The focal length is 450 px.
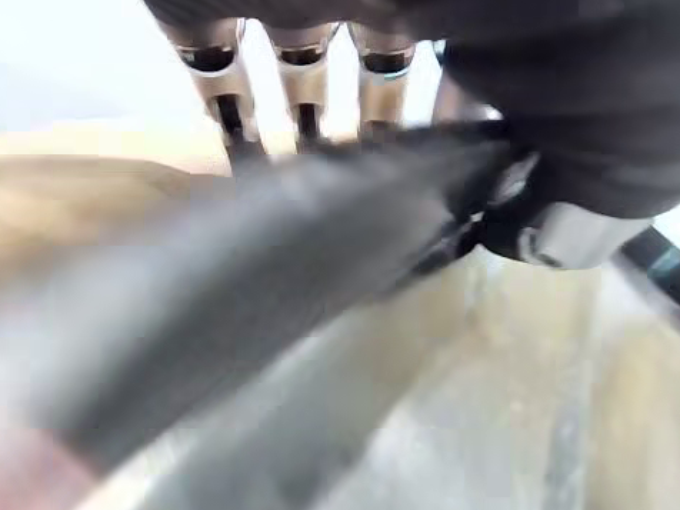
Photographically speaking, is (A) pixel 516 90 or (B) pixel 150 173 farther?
(B) pixel 150 173

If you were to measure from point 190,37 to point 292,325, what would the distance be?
68 mm

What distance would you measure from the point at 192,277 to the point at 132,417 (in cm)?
3.2

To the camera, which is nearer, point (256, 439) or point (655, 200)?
point (655, 200)

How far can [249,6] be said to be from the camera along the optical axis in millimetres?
82

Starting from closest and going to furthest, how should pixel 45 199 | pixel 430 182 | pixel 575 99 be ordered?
pixel 575 99
pixel 430 182
pixel 45 199

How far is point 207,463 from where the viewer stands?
0.463 feet

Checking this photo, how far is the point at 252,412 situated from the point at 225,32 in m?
0.117

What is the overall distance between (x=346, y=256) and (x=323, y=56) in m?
0.061

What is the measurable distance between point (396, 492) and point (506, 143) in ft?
0.398

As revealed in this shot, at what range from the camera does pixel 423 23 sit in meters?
0.066

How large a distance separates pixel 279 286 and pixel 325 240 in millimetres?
13

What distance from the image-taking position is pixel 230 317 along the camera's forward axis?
0.085 meters

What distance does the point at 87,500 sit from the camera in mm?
115

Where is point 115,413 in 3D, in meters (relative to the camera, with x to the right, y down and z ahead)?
(-0.041, 0.029, 0.081)

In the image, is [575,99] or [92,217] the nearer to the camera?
[575,99]

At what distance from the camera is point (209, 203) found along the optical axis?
0.249ft

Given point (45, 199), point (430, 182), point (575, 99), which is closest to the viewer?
point (575, 99)

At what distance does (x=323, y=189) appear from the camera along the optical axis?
82 mm

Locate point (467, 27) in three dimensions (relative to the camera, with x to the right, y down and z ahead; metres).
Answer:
(0.018, -0.032, 0.063)

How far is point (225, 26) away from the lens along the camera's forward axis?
97 millimetres

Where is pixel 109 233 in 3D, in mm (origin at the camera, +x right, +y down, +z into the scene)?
(-38, -4, 73)

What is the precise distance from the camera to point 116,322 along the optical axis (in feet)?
0.240
